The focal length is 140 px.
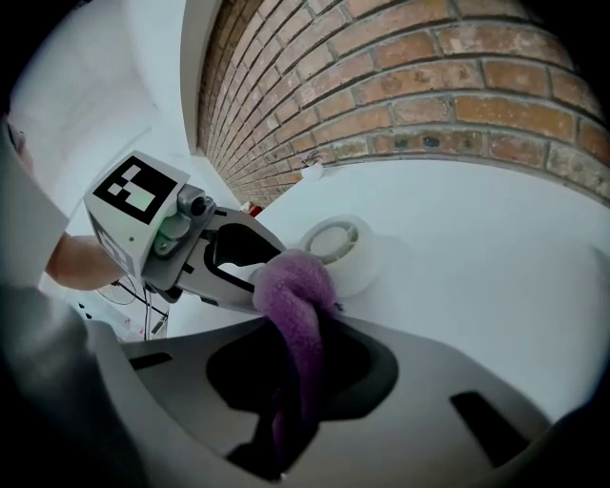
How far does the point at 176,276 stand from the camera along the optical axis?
3.46 inches

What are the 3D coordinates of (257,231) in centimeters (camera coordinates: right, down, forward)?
(-5.6, -1.2, 16.2)

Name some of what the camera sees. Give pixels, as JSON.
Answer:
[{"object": "purple cloth", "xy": [291, 305]}]

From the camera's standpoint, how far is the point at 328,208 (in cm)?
24.7

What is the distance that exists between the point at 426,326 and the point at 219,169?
186.6cm

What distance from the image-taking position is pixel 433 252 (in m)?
0.11

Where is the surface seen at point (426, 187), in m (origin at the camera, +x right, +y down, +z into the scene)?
(0.180, -0.081, 0.170)

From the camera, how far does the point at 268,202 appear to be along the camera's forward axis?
1.05 metres

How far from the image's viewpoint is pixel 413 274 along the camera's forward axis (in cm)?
10.6

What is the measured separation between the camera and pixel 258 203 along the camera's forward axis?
1243 millimetres

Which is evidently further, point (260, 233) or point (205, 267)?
point (260, 233)

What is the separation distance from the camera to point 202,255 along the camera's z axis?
11.0 centimetres

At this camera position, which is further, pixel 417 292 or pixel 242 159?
pixel 242 159

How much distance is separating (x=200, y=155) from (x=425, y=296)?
2.21 m

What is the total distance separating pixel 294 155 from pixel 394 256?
51.7 centimetres

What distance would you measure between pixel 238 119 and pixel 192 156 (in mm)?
1437

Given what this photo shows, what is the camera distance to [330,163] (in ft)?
1.35

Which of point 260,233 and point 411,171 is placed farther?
point 411,171
